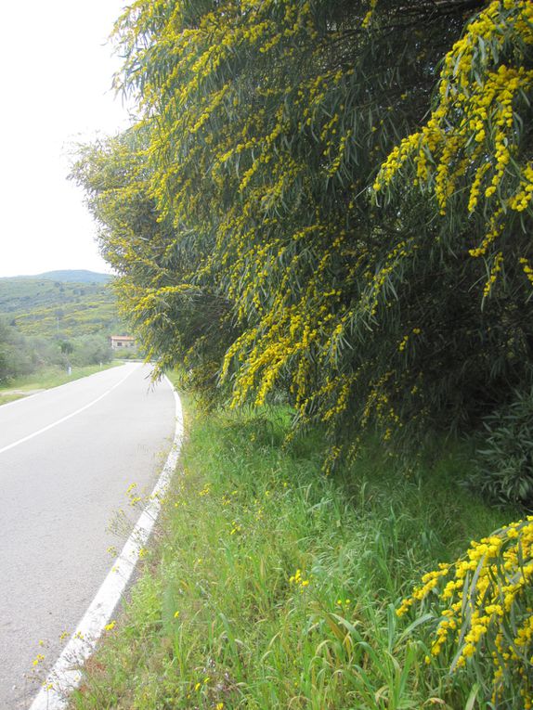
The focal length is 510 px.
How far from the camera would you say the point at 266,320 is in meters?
3.14

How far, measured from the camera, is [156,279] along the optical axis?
20.8 feet

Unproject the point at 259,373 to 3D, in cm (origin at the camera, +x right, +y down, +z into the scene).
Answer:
(-5, 12, 337)

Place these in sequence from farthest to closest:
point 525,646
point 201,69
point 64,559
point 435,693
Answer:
point 64,559
point 201,69
point 435,693
point 525,646

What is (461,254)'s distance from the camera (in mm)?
2926

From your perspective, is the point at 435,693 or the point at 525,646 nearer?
the point at 525,646

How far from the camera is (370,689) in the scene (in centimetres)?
191

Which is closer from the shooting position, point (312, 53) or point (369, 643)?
point (369, 643)

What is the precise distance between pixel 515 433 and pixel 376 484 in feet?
4.05

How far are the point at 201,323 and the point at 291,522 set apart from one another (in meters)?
2.96

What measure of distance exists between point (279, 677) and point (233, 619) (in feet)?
1.80

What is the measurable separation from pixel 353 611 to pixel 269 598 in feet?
1.82

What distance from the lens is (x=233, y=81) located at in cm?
289

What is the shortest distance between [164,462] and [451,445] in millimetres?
4315

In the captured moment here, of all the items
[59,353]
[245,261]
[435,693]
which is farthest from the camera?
[59,353]

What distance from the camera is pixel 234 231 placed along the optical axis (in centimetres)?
332

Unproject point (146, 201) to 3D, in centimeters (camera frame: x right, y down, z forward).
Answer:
(-165, -211, 702)

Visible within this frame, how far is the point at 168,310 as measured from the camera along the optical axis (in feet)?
18.5

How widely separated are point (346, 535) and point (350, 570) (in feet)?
1.58

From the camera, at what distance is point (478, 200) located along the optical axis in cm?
207

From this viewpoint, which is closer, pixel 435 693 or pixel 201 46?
pixel 435 693

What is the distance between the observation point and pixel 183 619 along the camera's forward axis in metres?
2.77

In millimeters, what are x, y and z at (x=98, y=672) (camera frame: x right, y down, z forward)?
(-831, 1575, 2531)
